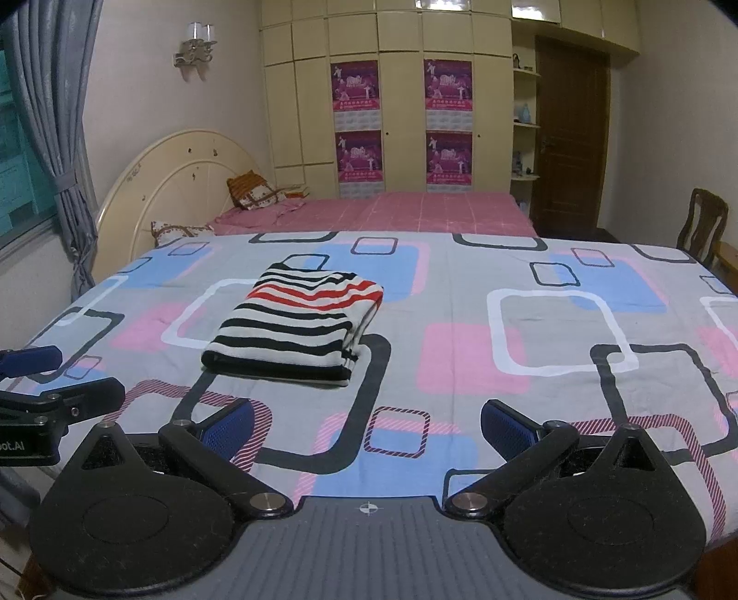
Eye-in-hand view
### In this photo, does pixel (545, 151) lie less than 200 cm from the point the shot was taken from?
no

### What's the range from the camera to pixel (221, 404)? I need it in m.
0.414

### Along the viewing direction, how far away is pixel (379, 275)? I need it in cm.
70.5

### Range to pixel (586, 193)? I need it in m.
2.856

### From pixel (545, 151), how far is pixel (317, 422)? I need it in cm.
339.1

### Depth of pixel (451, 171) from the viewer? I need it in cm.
264.2

